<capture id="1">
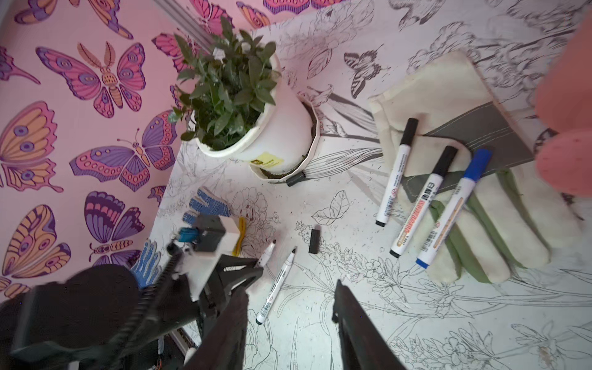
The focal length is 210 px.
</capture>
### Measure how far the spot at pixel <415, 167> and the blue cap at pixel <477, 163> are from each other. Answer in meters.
0.06 metres

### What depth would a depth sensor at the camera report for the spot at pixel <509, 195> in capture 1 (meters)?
0.21 metres

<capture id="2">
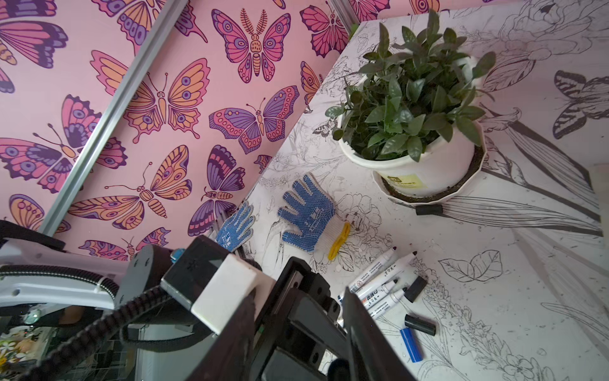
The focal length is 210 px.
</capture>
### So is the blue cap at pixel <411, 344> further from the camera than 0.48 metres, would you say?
No

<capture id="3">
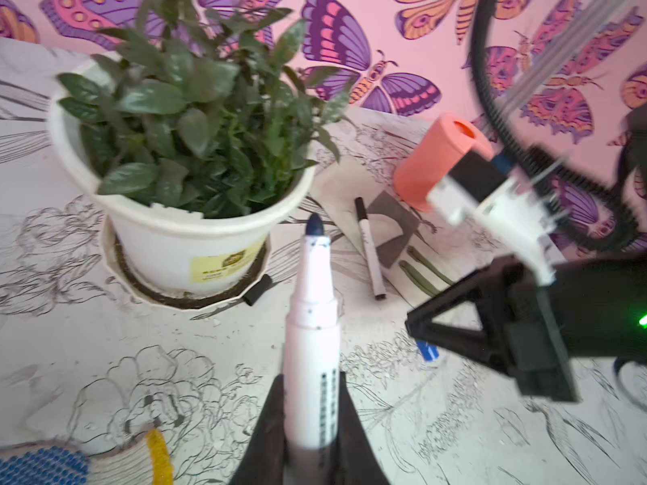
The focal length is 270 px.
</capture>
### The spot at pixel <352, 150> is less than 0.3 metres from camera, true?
No

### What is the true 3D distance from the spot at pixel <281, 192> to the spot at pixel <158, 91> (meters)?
0.09 metres

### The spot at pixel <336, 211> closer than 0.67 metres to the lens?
Yes

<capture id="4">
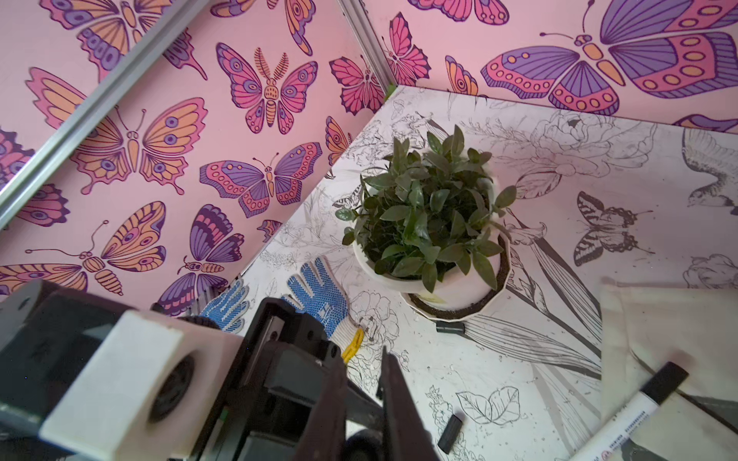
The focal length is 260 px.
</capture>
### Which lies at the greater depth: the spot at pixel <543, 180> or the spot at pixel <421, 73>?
The spot at pixel <421, 73>

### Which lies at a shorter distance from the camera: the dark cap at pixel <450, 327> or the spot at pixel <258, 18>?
The dark cap at pixel <450, 327>

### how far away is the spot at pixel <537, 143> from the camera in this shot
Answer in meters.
0.40 metres

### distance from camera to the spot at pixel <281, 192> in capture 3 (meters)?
0.19 metres

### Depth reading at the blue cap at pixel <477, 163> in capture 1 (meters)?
0.23 metres

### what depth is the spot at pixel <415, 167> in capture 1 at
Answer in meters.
0.27 metres

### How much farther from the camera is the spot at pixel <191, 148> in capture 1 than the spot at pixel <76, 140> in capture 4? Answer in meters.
0.17 metres

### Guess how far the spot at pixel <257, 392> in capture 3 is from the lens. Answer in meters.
0.25 metres

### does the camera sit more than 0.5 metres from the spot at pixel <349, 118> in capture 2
No

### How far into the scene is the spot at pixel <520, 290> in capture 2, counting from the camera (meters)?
0.24 metres

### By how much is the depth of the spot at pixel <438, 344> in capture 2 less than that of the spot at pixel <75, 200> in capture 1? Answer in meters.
0.28 metres

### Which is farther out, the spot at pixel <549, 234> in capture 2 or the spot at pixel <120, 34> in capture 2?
The spot at pixel <120, 34> in capture 2

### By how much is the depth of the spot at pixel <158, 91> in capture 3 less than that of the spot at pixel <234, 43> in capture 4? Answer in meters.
0.41 metres

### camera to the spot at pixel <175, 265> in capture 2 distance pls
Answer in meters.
0.11 metres

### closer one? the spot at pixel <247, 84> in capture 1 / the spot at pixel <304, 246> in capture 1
The spot at pixel <247, 84> in capture 1

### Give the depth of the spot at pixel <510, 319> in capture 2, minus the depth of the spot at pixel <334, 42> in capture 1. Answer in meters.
-0.17 metres

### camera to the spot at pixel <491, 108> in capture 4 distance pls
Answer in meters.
0.48 metres

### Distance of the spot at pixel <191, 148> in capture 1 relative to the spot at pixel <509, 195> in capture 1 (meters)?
0.66 metres

